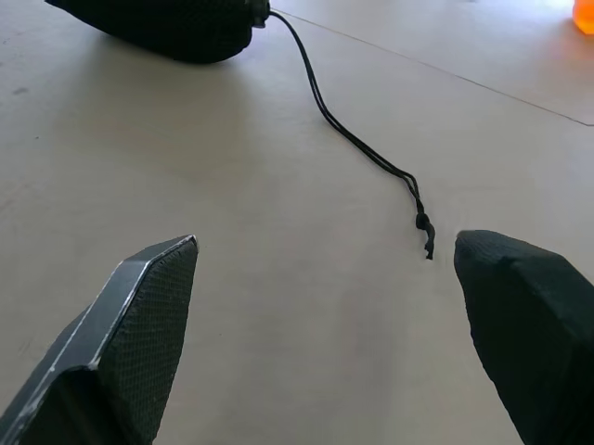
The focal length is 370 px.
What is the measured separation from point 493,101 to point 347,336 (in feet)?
0.854

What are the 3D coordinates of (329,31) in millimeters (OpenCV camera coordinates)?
(33, -171, 327)

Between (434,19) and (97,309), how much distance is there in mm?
433

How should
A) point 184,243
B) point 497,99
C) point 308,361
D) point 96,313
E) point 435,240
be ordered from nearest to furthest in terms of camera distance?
point 96,313
point 184,243
point 308,361
point 435,240
point 497,99

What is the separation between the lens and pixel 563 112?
30.4 centimetres

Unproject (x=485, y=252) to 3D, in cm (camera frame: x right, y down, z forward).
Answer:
(4.3, 0.7, 8.2)

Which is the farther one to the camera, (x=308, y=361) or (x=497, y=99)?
(x=497, y=99)

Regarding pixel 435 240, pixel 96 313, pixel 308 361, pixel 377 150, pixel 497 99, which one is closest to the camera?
pixel 96 313

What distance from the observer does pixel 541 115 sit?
298 millimetres

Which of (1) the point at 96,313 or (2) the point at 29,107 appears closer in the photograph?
(1) the point at 96,313

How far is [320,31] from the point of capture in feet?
1.063

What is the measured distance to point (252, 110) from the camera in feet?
0.805

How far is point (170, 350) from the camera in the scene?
3.07 inches

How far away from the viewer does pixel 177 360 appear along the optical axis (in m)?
0.082

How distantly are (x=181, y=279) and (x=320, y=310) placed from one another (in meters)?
0.072

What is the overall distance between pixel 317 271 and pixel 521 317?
10.0 cm

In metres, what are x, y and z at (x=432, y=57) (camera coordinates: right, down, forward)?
(0.126, -0.149, 0.330)

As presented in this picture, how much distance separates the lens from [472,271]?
0.087 metres

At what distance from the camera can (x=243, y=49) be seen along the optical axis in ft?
0.873

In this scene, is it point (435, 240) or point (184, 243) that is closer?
point (184, 243)

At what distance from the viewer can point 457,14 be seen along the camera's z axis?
0.397 meters

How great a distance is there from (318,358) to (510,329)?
2.66 inches

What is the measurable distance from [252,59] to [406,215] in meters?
0.172
